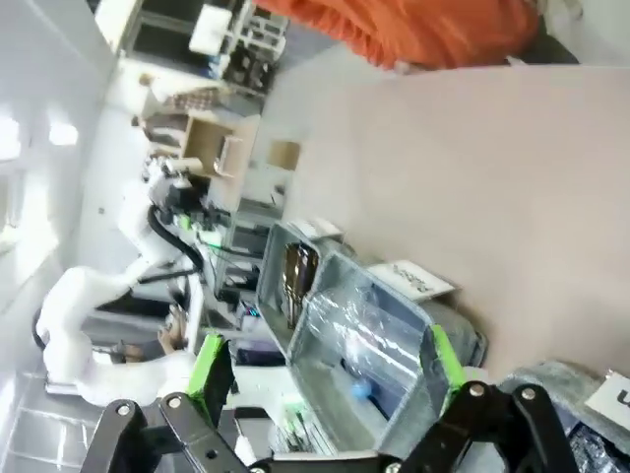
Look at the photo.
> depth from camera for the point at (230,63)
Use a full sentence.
The camera sees the point at (230,63) at a depth of 166.6 in.
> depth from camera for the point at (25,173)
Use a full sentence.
The camera sees the point at (25,173) at a depth of 95.2 in.
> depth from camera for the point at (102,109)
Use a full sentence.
The camera sees the point at (102,109) at a depth of 168.9 in.
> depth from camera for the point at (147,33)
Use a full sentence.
The camera sees the point at (147,33) at a depth of 175.0 in.
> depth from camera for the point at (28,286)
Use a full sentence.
The camera sees the point at (28,286) at a depth of 110.0 in.
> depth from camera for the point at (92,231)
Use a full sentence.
The camera sees the point at (92,231) at a depth of 176.8 in.
